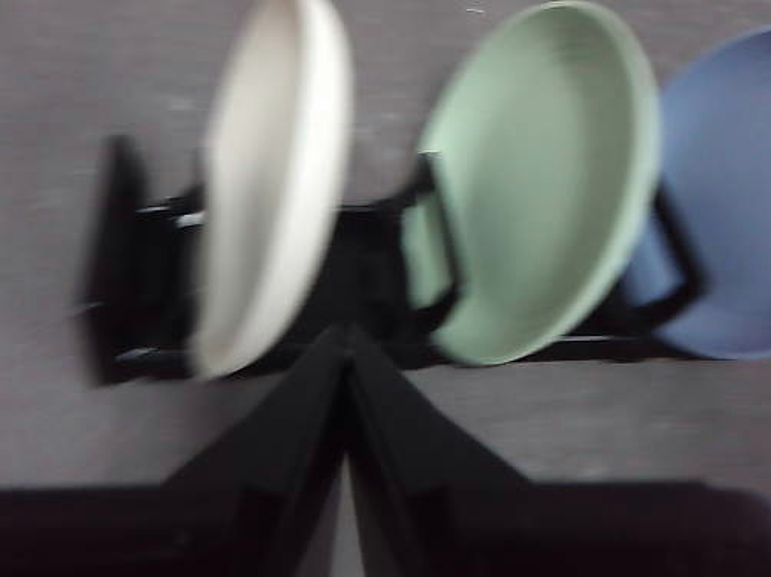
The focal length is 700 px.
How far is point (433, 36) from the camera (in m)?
0.649
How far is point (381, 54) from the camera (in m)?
0.623
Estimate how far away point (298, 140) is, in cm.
27.6
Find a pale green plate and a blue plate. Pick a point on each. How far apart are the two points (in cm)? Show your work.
Pale green plate: pixel (541, 132), depth ≈ 40.0 cm
Blue plate: pixel (742, 112), depth ≈ 44.9 cm
Difference in the image plane ≈ 14.3 cm
Depth difference = 44.9 − 40.0 = 4.9 cm
Total distance = √(difference in the image plane² + depth difference²) = √(14.3² + 4.9²) = 15.1 cm
